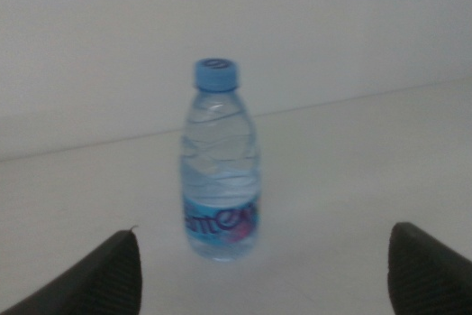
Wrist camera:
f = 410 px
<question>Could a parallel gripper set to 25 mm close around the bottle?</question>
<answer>No</answer>
